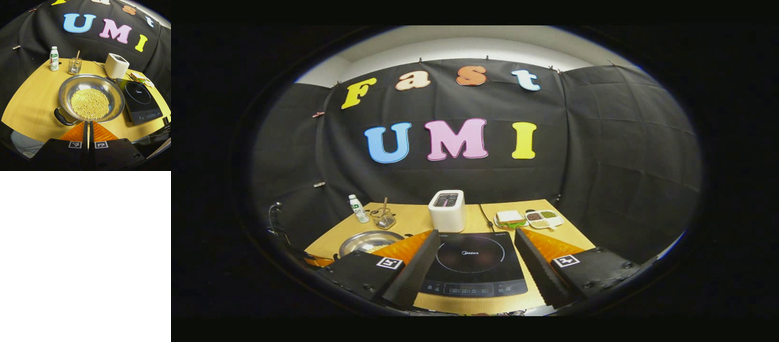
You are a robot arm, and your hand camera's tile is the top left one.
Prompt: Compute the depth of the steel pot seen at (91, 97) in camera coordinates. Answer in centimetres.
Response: 34.5

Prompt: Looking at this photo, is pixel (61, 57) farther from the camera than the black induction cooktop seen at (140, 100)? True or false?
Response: true

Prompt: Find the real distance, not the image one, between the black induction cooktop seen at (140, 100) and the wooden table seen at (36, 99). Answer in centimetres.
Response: 53.7

